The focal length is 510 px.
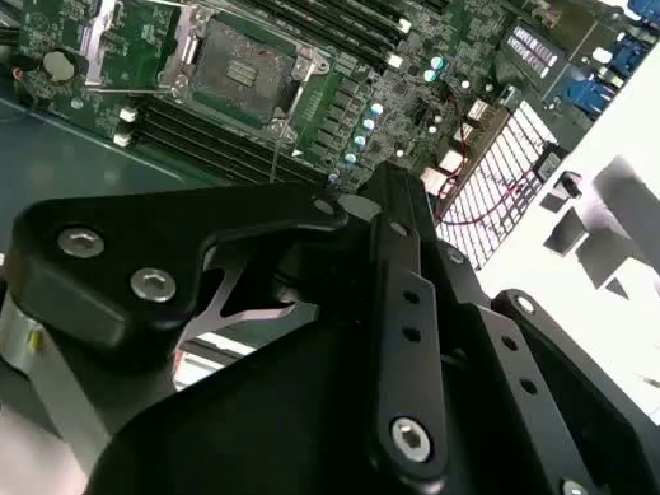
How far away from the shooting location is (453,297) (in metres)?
0.11

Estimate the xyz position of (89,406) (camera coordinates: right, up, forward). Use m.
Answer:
(-0.031, -0.021, 0.068)

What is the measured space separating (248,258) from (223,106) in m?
0.28

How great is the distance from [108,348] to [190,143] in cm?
31.9

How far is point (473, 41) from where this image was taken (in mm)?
314

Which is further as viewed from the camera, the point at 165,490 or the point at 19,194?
the point at 19,194

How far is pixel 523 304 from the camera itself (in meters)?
0.12

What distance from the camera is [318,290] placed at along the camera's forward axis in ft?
0.37

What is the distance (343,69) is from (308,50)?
0.086ft

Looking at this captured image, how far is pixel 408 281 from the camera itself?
0.10 m

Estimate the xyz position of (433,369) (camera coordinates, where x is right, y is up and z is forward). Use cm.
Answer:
(1.6, -1.9, 7.8)

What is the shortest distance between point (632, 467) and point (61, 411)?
3.60 inches

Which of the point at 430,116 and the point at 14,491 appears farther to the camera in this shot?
the point at 14,491

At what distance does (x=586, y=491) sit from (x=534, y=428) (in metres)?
0.01

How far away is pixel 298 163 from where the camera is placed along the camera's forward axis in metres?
0.37

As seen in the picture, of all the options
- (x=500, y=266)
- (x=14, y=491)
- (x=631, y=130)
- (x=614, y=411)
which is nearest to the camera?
(x=614, y=411)

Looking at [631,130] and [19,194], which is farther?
[19,194]

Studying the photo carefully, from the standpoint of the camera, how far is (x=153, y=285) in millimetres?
75

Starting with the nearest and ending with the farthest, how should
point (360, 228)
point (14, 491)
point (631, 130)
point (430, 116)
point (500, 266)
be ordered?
point (360, 228), point (631, 130), point (500, 266), point (430, 116), point (14, 491)

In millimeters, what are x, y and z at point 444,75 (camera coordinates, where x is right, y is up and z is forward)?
(76, 114, 327)

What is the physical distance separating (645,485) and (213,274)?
8.3 centimetres

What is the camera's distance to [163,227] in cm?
8.7

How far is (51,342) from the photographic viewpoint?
0.243 ft
